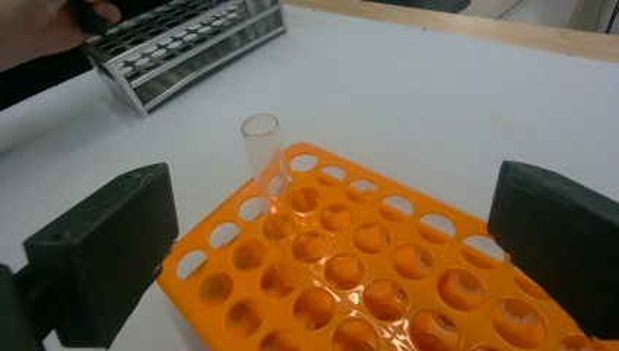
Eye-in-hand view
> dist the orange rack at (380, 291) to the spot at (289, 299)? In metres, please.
0.041
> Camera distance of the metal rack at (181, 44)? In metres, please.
0.382
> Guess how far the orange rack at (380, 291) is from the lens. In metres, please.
0.141
